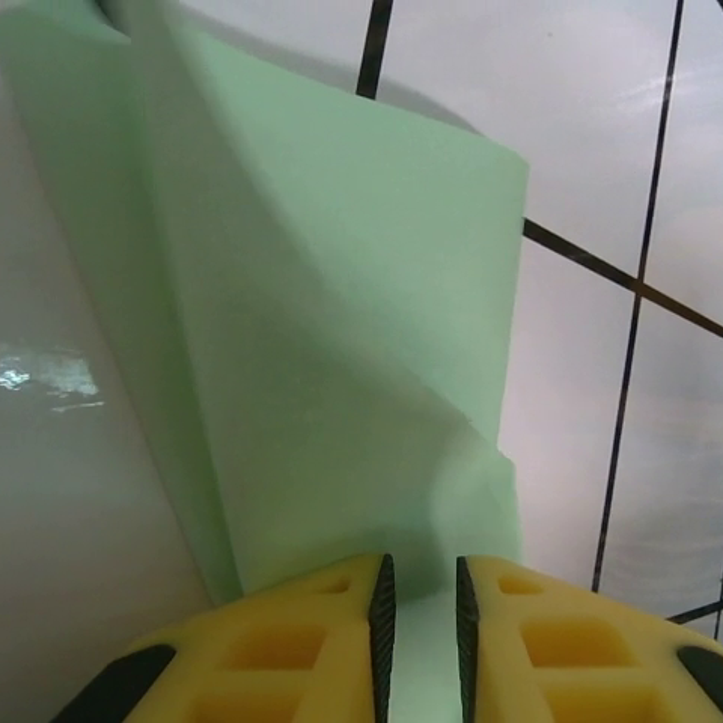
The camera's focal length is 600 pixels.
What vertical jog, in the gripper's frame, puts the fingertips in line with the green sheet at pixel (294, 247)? You'd move 4.9 cm up.
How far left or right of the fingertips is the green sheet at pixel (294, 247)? Looks like 2.0 cm to the left.
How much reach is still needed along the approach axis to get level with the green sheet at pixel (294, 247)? 1.7 cm along the approach axis.
